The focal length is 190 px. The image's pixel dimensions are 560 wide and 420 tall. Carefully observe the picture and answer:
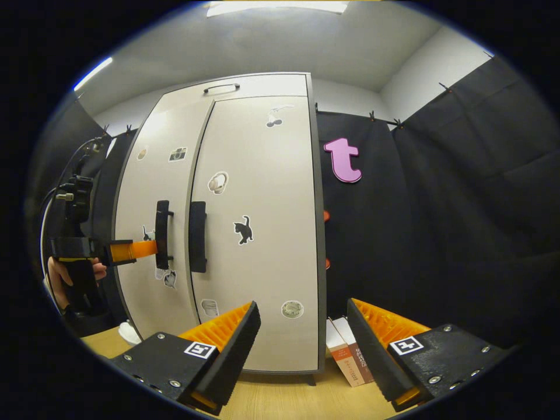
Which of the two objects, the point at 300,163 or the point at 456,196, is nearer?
the point at 300,163

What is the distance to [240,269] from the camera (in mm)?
333

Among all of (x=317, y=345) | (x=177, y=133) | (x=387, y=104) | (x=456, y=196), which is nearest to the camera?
(x=317, y=345)

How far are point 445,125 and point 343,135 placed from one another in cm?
56.1

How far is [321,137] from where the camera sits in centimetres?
90.2

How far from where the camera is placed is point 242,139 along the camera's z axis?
38.6 cm

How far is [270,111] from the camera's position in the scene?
15.82 inches

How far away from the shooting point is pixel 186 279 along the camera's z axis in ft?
1.082

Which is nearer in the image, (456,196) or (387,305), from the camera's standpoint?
(456,196)

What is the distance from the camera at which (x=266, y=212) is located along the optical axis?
0.351 meters

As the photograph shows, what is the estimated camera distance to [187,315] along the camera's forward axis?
0.311 m

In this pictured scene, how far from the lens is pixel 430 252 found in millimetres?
608

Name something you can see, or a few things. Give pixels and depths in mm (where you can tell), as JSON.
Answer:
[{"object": "cabinet", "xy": [252, 233], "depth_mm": 345}, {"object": "wooden floor", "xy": [287, 396]}]

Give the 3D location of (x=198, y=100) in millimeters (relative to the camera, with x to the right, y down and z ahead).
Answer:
(-257, -371, 426)

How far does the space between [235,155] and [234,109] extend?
6.58 inches

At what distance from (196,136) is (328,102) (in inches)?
61.80

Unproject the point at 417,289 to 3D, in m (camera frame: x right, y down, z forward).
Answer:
(0.630, 0.420, 0.614)

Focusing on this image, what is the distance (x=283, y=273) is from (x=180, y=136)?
44.1 cm
